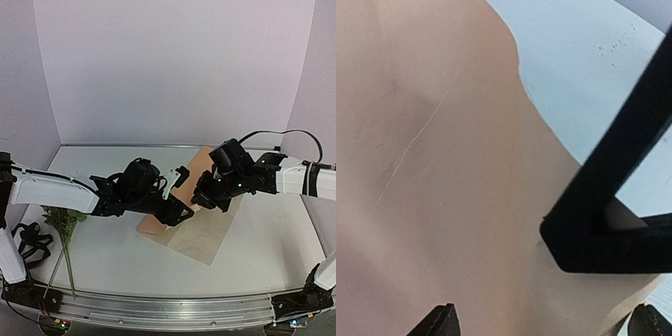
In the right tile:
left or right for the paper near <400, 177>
left
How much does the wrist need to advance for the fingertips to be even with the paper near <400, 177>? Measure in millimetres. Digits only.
149
